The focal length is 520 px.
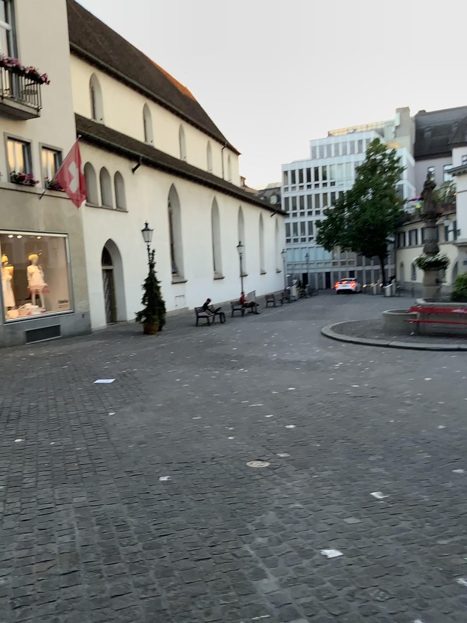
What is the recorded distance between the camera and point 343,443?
476cm

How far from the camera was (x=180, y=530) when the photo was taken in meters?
3.03

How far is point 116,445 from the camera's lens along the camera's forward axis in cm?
477

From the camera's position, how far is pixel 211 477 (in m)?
3.91

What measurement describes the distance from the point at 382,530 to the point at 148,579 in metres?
1.36

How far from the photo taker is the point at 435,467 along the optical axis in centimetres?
410

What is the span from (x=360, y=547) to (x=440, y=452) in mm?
1994

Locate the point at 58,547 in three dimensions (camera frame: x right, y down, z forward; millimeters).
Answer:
(-963, 1344, 2859)

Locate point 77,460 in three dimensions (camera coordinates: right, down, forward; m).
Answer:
(-1.32, 1.32, 4.41)

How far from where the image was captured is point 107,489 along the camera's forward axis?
3.72 m

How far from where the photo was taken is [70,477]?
401 cm

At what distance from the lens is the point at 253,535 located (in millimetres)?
2945

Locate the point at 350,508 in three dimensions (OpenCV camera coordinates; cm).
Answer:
(75, 130, 331)

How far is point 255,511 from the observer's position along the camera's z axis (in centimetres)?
328
